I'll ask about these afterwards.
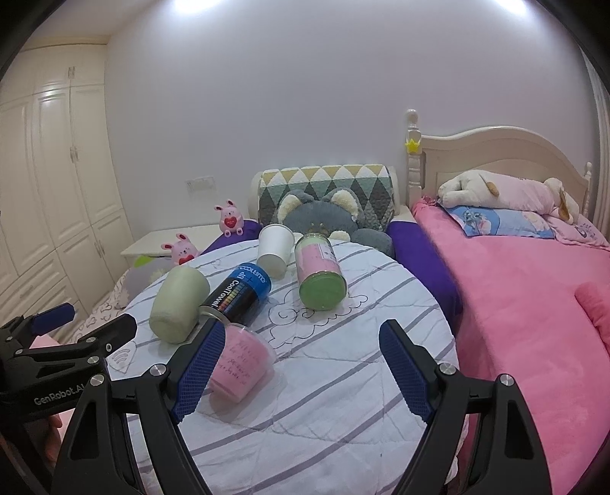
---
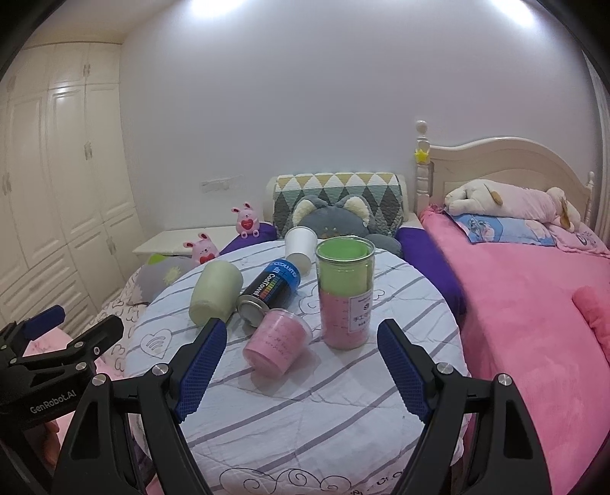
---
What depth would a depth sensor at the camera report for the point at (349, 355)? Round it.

Roughly 0.28 meters

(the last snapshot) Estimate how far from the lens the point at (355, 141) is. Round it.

Roughly 1.13 meters

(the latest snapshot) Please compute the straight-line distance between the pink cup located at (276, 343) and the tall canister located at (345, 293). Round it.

Roughly 0.09 meters

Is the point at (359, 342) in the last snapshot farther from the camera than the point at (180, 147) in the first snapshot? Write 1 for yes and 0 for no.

0

